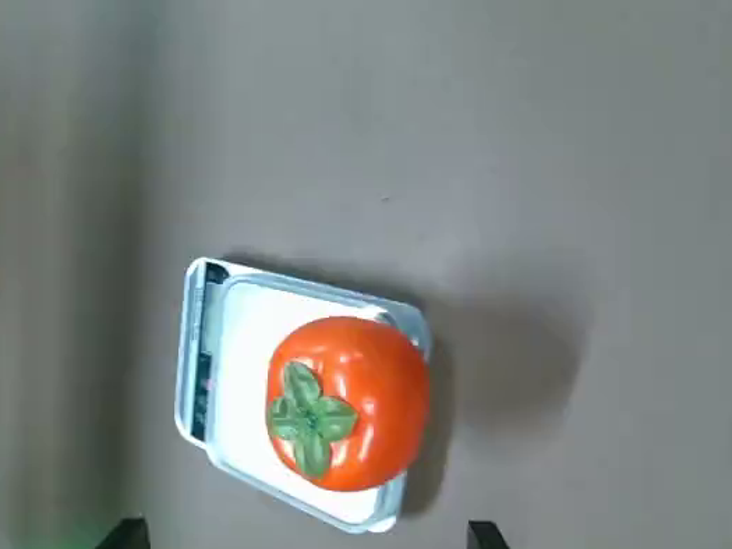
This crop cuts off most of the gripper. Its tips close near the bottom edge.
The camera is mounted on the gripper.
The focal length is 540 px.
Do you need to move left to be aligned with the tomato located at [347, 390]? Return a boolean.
False

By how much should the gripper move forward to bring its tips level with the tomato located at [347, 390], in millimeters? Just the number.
88

